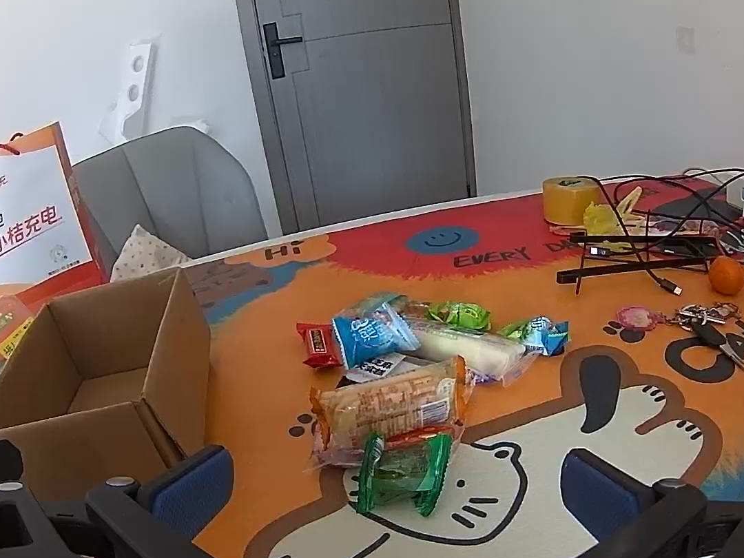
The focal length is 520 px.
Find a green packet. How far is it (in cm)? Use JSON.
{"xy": [404, 472], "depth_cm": 30.7}
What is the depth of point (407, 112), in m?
2.05
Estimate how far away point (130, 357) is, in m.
0.48
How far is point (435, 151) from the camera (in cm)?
216.1
